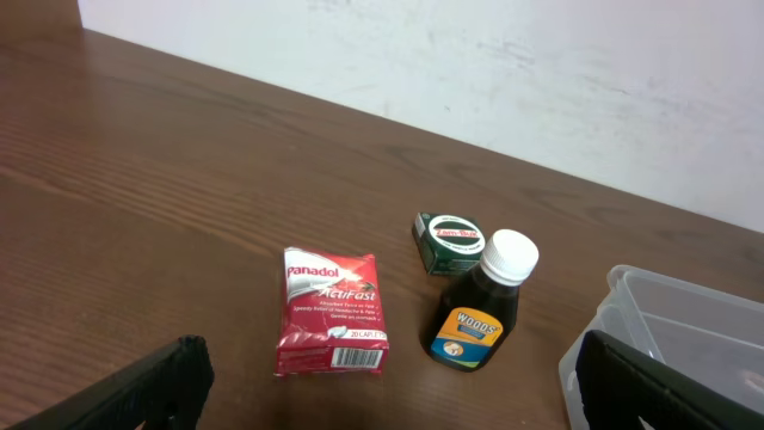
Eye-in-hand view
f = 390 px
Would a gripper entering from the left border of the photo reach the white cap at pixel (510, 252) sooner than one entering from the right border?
No.
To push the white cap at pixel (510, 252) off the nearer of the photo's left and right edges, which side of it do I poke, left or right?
Left.
